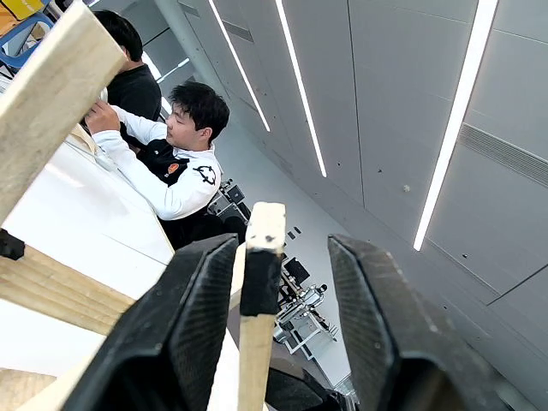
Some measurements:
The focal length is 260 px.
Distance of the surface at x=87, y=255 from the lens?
398 millimeters
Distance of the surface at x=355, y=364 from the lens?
69 millimeters
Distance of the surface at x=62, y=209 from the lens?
424 millimeters
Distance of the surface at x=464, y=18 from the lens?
1579 millimeters
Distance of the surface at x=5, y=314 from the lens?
232 millimeters
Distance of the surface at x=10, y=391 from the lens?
173 millimeters
